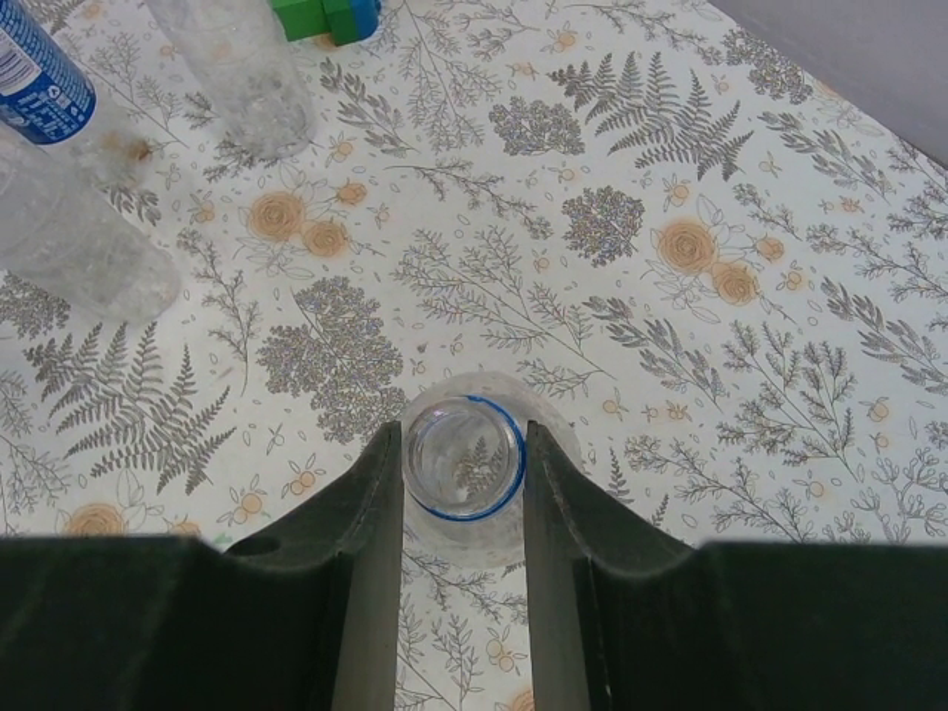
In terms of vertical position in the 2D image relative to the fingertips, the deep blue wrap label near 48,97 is further up.
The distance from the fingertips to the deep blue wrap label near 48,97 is 0.350 m.
